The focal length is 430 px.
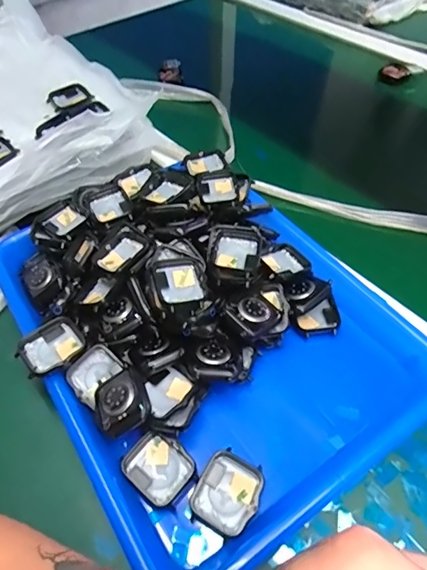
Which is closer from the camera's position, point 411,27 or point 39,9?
point 411,27

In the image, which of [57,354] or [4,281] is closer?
[57,354]

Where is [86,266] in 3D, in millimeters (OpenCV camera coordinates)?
(-107, -16, 360)

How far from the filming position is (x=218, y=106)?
579mm

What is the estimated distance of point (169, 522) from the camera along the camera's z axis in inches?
11.11

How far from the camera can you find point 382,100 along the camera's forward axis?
2.435m

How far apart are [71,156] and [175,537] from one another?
34.1 centimetres

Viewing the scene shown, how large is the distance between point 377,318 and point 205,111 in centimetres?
40.1

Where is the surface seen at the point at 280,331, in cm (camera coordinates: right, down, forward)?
(5.1, 3.5, 33.7)

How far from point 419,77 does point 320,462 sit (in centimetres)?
56.7

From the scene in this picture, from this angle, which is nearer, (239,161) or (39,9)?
(39,9)

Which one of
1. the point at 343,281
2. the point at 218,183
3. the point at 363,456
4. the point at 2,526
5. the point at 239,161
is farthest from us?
the point at 239,161

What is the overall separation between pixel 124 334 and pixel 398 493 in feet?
0.707

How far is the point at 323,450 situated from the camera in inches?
12.11

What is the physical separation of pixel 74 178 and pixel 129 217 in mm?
107

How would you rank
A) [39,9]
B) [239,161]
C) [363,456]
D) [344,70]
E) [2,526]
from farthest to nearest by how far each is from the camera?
1. [344,70]
2. [239,161]
3. [39,9]
4. [363,456]
5. [2,526]

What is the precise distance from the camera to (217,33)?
2.945 ft

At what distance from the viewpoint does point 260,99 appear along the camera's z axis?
52.81 inches

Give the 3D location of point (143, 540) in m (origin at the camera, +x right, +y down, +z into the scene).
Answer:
(-0.045, 0.161, 0.280)

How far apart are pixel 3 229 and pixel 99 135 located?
135mm

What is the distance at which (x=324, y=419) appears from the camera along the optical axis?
0.322 m

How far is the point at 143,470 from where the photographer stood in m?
0.300

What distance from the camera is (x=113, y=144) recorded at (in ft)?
1.442
